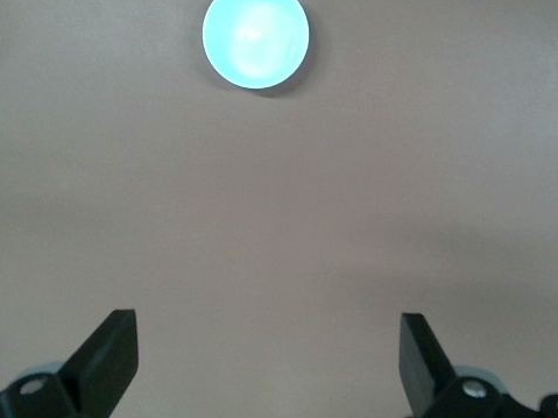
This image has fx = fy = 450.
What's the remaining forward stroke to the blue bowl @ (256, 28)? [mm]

390 mm

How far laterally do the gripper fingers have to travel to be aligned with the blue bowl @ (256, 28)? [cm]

left by 3.9 cm

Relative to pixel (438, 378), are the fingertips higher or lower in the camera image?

higher

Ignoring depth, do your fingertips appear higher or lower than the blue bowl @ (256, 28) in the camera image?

lower

